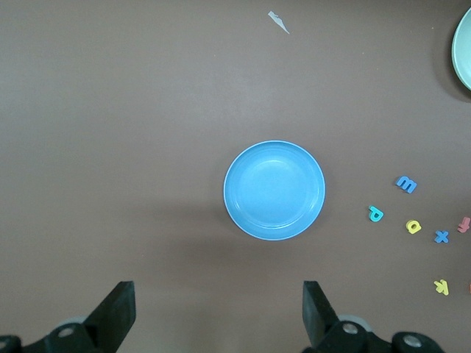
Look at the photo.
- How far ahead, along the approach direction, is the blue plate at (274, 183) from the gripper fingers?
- Close to 16.2 in.
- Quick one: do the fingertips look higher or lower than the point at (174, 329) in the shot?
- The fingertips are higher in the shot.
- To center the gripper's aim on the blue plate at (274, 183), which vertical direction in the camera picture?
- I'd say up.
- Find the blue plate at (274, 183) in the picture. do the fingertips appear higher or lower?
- In the picture, the fingertips appear lower than the blue plate at (274, 183).
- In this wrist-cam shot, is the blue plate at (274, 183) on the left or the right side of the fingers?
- Right, I think.
